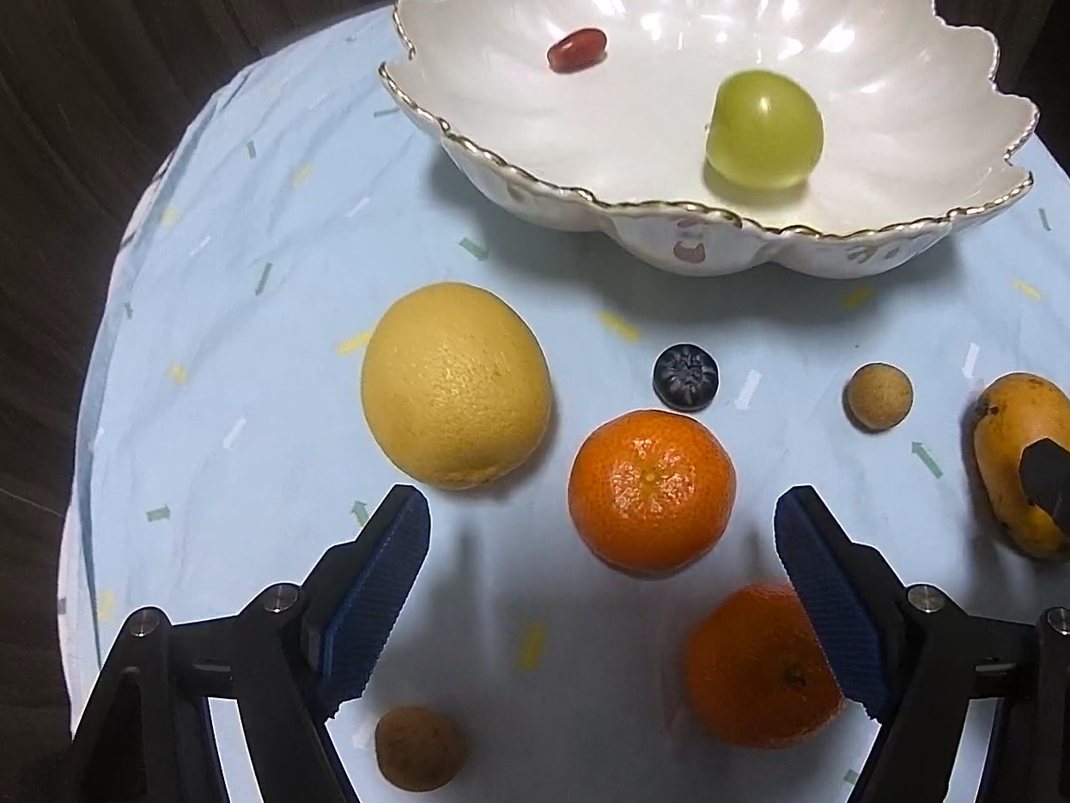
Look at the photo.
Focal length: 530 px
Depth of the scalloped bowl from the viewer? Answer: ~13.9 centimetres
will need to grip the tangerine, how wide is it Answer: ~4.4 centimetres
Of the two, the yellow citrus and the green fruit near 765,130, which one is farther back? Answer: The green fruit
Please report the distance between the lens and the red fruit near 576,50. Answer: ~23.6 centimetres
